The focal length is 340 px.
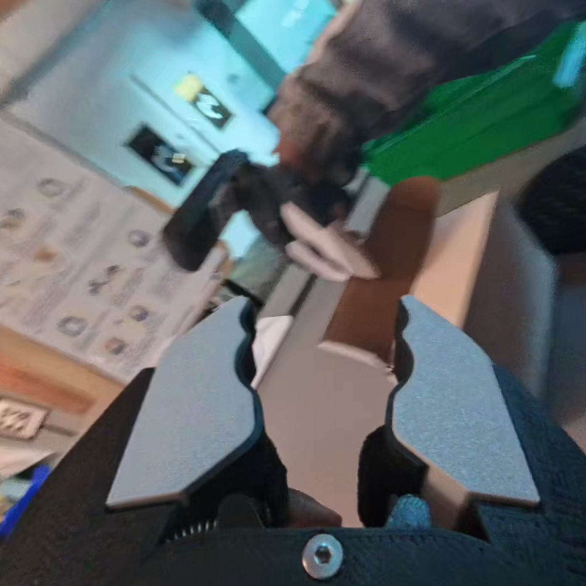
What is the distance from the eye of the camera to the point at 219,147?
506.8cm

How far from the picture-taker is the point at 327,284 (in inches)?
25.14

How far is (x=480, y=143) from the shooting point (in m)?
0.45

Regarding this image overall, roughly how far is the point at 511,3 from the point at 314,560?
34.1cm

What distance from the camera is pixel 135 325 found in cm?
59.4

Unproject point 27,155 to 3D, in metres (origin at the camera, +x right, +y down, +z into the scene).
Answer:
(-0.423, -0.215, 0.620)

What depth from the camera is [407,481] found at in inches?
2.57

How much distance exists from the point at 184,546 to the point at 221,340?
0.191 feet

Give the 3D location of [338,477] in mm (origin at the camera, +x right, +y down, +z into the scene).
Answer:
(49, 197, 334)

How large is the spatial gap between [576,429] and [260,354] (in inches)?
21.19

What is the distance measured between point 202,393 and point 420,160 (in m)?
0.53

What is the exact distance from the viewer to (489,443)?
0.06 m

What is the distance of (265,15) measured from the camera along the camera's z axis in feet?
15.55

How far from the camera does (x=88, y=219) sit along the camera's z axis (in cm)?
61.6

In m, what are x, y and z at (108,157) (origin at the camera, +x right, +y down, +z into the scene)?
(-2.166, -1.565, 4.483)

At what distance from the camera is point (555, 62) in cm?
42.3

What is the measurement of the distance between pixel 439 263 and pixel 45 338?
0.59m
